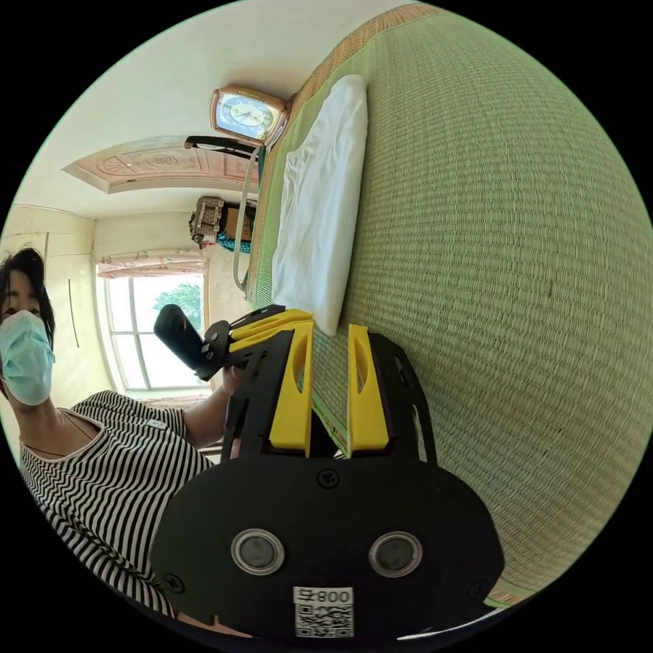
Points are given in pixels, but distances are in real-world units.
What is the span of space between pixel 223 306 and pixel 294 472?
359.5 cm

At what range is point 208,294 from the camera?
9.487ft

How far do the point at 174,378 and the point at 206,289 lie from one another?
2.157 metres

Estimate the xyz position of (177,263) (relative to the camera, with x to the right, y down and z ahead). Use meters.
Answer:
(-2.347, -1.010, 2.366)

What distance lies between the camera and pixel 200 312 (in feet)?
9.902

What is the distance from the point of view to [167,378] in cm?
311.4

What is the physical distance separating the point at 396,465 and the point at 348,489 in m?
0.016

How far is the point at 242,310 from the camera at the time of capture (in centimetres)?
326.7

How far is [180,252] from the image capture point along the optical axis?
2349 mm

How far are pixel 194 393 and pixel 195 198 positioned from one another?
146.42 inches

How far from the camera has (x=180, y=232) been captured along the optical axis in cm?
228.3

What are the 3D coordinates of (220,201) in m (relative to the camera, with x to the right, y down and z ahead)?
(-1.313, -1.551, 1.846)

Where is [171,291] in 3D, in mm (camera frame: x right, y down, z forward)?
(-2677, -628, 2613)

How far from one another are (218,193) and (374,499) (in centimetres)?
270.3

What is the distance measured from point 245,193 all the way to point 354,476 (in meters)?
1.420

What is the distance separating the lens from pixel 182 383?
3.345m

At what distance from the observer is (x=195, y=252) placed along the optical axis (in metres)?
2.471

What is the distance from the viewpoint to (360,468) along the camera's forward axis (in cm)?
4.6
